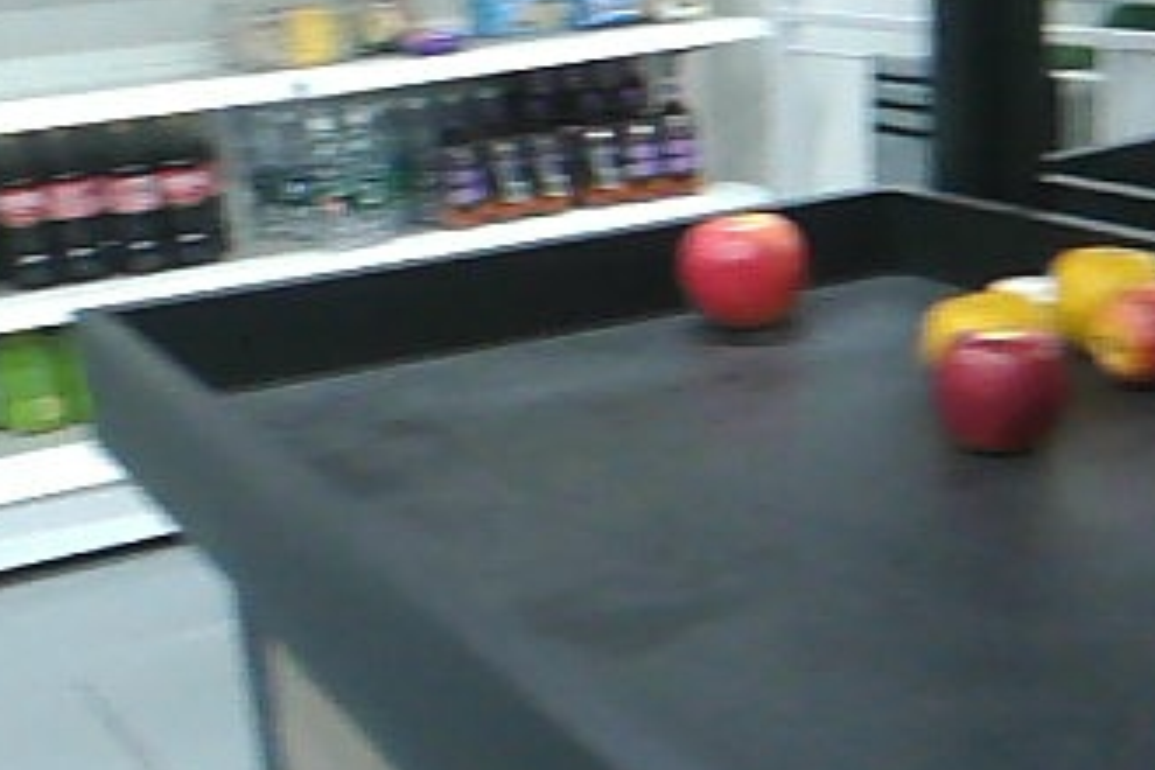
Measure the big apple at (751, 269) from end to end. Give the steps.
Actual size ~ 10.0 cm
Opposite edges: (677, 269), (806, 269)
Size in pixels = 806 - 677 = 129 px
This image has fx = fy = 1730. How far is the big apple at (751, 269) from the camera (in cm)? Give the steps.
Distance from the camera = focal length * actual size / size in pixels = 1730 * 10.0 / 129 = 134.1 cm
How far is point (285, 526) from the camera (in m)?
0.877
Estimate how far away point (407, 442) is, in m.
1.143
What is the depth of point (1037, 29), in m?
1.431
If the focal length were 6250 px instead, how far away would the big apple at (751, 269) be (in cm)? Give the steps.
Distance from the camera = focal length * actual size / size in pixels = 6250 * 10.0 / 129 = 484.5 cm
